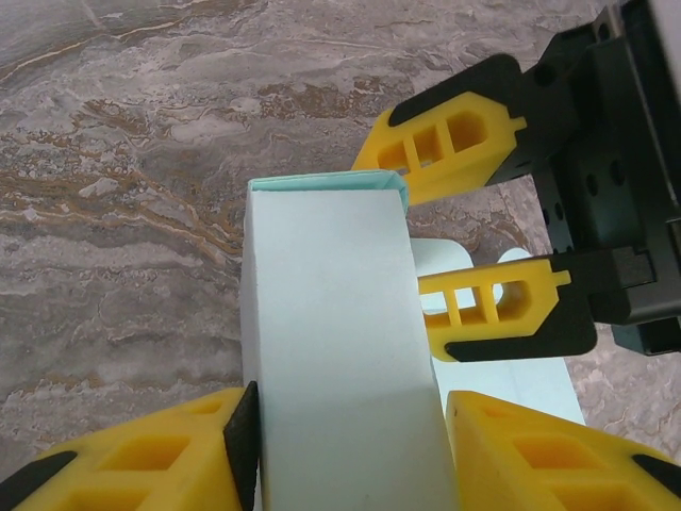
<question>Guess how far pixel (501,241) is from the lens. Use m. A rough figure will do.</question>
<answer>0.27 meters.</answer>
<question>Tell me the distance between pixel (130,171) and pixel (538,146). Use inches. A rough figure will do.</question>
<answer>7 inches.</answer>
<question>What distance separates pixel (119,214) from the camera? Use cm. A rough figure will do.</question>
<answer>19 centimeters.</answer>
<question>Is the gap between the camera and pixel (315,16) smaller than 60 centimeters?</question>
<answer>Yep.</answer>
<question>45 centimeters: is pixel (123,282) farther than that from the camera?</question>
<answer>Nope.</answer>
